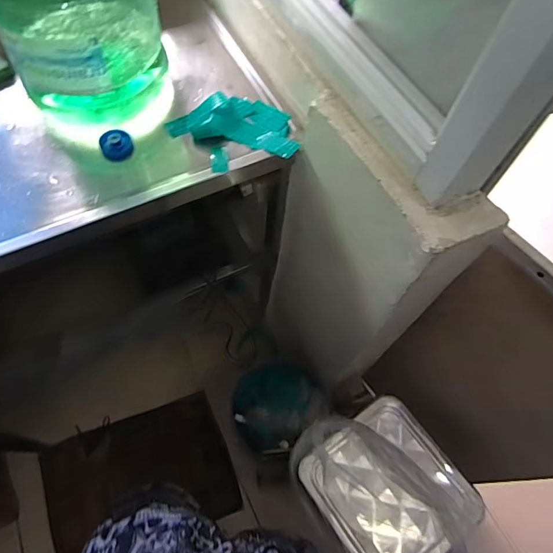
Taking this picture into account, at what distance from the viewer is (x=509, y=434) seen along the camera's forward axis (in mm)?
962

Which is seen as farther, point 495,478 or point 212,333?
point 212,333

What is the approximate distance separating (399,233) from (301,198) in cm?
28.9

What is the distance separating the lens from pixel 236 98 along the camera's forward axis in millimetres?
783

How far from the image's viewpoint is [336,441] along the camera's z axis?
3.217 ft

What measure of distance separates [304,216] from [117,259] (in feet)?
1.984

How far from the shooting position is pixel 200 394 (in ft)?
4.472

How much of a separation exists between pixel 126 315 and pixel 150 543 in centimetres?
77.6

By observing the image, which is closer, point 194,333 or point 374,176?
point 374,176

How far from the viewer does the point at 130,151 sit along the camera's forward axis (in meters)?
0.732

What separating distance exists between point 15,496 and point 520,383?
4.063 feet

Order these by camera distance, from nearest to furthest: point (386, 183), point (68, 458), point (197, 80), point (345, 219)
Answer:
point (386, 183)
point (345, 219)
point (197, 80)
point (68, 458)

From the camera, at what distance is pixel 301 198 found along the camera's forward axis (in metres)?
0.844

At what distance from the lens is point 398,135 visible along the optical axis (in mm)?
578

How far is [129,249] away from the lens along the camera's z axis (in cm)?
122.6

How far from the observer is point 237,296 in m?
1.390

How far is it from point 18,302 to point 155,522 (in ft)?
2.131

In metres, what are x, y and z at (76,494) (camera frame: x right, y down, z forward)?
(-0.538, 0.579, 1.215)

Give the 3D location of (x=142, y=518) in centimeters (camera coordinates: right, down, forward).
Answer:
(-18.8, 33.5, 64.3)

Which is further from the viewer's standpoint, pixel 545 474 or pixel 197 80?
pixel 545 474

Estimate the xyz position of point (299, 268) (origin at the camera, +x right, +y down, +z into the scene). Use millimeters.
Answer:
(51, -22, 1032)

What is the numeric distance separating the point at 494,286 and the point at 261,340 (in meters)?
0.766

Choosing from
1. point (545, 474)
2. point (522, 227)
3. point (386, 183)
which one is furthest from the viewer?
point (522, 227)
